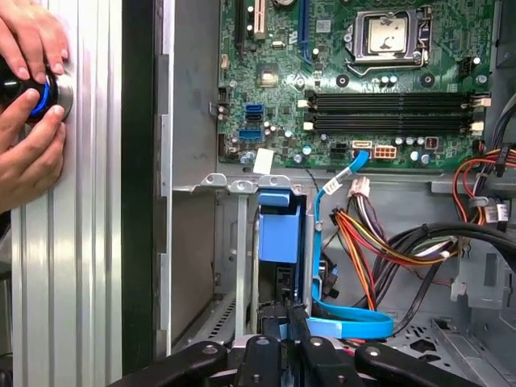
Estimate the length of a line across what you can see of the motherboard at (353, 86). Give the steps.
Actual size ≈ 24.7 cm
Edge pixels: (218, 86), (488, 86)
Size in the image = 488 - 218 = 270 px
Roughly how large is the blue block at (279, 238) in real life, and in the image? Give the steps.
Actual size ≈ 2.6 cm
Edge pixels: (279, 215), (279, 262)
Size in the image = 262 - 215 = 47 px
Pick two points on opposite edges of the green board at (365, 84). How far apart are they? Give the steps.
Actual size ≈ 24.6 cm
Edge pixels: (219, 84), (488, 84)
Size in the image = 488 - 219 = 269 px
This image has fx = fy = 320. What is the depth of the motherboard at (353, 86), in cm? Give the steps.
Distance from the camera = focal length · actual size / size in the image = 320 · 24.7 / 270 = 29.3 cm
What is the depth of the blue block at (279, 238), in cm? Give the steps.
Distance from the camera = focal length · actual size / size in the image = 320 · 2.6 / 47 = 17.7 cm
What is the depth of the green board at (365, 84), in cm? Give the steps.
Distance from the camera = focal length · actual size / size in the image = 320 · 24.6 / 269 = 29.3 cm
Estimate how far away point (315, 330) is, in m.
0.15
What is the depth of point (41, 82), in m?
0.34
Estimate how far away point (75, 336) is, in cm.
38.9
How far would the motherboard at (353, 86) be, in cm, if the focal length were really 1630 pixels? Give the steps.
Distance from the camera = focal length · actual size / size in the image = 1630 · 24.7 / 270 = 149.1 cm
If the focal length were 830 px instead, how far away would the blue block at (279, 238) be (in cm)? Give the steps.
Distance from the camera = focal length · actual size / size in the image = 830 · 2.6 / 47 = 45.9 cm
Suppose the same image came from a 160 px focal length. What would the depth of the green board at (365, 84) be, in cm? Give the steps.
Distance from the camera = focal length · actual size / size in the image = 160 · 24.6 / 269 = 14.6 cm
